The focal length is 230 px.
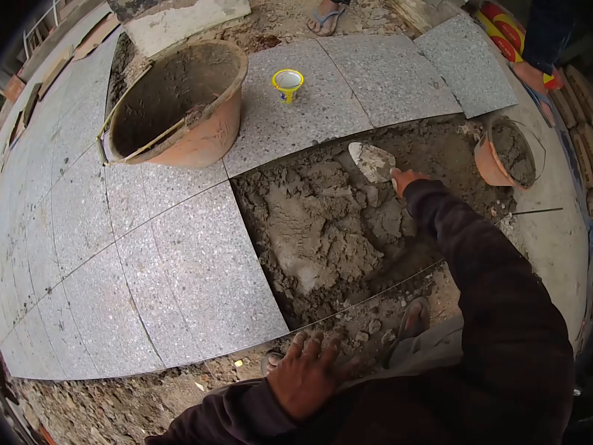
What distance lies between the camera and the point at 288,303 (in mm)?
552

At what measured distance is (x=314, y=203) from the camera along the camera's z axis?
0.51 meters

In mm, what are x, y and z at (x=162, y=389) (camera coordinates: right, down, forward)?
(-479, 561, 529)

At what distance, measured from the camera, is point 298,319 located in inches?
21.31

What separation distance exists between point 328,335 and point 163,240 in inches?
19.89

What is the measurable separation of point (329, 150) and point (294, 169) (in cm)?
10.7

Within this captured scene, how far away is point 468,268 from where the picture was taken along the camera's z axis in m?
0.26

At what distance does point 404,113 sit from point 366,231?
0.38 m

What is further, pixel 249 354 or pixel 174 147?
pixel 249 354

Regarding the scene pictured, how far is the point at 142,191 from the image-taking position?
0.53 metres

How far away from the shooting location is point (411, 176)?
1.376 feet

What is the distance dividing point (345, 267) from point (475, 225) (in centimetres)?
31.1

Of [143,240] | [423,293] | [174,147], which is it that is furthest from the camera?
[423,293]

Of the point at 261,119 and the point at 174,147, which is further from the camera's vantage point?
the point at 261,119

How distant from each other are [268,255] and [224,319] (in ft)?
0.64

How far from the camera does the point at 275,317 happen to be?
0.50 metres

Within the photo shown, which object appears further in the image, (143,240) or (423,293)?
(423,293)

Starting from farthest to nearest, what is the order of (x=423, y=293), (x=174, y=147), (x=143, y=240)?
(x=423, y=293) > (x=143, y=240) > (x=174, y=147)

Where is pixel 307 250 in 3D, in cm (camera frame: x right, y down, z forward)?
(2.7, 6.6, 53.7)

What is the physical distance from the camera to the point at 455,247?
11.43 inches

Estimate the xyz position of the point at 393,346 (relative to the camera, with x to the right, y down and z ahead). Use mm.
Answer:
(284, 362, 553)

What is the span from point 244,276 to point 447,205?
448 mm

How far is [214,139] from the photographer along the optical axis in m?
0.43
